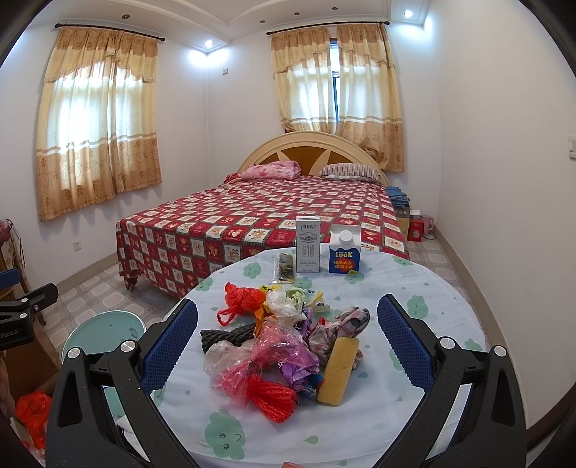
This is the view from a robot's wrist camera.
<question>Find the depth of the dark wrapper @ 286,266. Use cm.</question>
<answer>53.4 cm or so.</answer>
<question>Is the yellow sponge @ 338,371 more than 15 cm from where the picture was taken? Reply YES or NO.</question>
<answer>YES</answer>
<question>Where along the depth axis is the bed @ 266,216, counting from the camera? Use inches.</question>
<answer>It's 38.4 in away.</answer>
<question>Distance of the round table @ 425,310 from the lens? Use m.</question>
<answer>Roughly 0.351 m.</answer>
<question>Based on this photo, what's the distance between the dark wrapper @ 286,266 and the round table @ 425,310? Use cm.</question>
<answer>Estimated: 33.1 cm.</answer>
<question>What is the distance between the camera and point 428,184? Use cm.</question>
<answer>220.4 cm.</answer>
